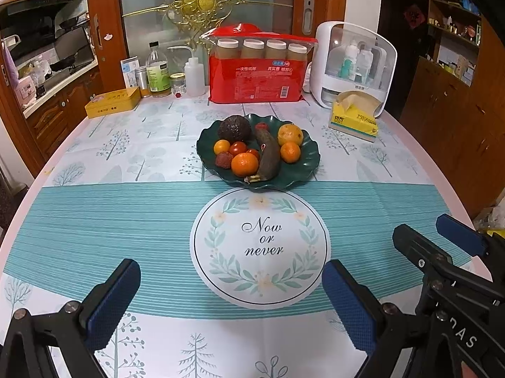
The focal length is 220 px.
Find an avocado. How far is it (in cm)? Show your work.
Pixel: (234, 128)
Endpoints: (217, 130), (251, 128)
Size in the image = √((251 - 217)² + (130 - 128)²) = 34 px
Real size ≈ 6.5 cm
Distance = focal length × real size / size in the image = 220 × 6.5 / 34 = 42.1 cm
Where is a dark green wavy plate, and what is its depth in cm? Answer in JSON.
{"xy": [307, 169], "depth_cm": 37.0}
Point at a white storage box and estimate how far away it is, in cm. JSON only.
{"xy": [353, 67], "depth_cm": 51.0}
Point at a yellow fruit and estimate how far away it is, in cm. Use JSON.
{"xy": [290, 134], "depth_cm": 39.4}
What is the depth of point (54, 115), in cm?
106.2
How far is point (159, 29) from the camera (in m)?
0.55
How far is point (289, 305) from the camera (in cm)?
23.5
